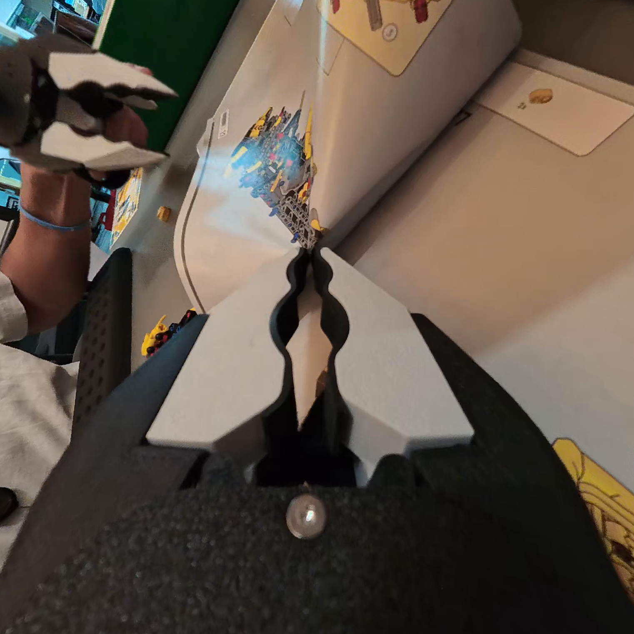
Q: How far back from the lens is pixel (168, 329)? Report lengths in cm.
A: The depth is 24.9 centimeters.
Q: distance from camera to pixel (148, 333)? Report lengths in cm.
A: 35.5 centimeters from the camera.
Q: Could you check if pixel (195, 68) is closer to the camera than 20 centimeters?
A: no
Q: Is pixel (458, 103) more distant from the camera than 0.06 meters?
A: yes
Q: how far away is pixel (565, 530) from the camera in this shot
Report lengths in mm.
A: I'd estimate 56 millimeters.
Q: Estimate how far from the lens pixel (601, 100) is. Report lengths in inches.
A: Looks like 3.7 inches.
